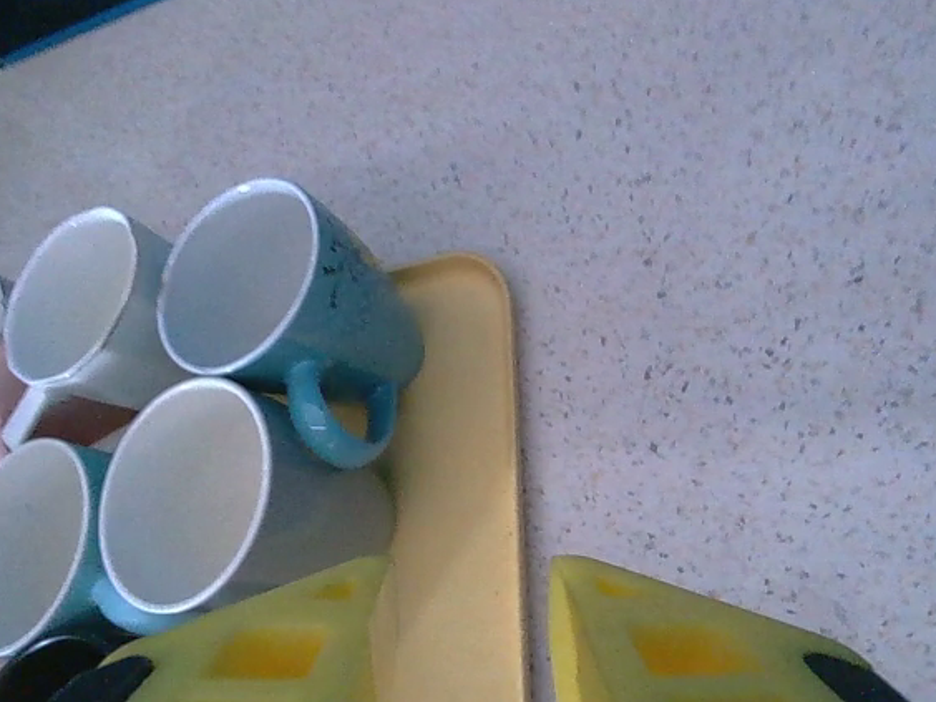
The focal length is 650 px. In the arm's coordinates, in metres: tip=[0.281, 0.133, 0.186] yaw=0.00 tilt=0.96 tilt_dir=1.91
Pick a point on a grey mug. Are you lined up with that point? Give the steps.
Grey mug: pixel (203, 498)
Where the gripper would land if lowered straight down: (674, 619)
Offset right in the image ≈ -0.172 m
Offset up in the image ≈ 0.047 m
Image right, in the arm's axes = (cos(yaw), sin(yaw)) = (cos(0.00), sin(0.00)) = (1.000, 0.000)
Image up, in the arm's axes = (-sin(yaw), cos(yaw)) = (0.000, 1.000)
Move = offset right × image right + offset up × image up = -0.172 × (1.000, 0.000) + 0.047 × (0.000, 1.000) = (-0.172, 0.047) m
Goal = tip + move = (0.281, 0.133) + (-0.172, 0.047) = (0.109, 0.180) m
Length of the move = √((-0.172)² + 0.047²) = 0.178 m
Lined up (within 0.02 m)? 0.178 ≥ 0.02, so no
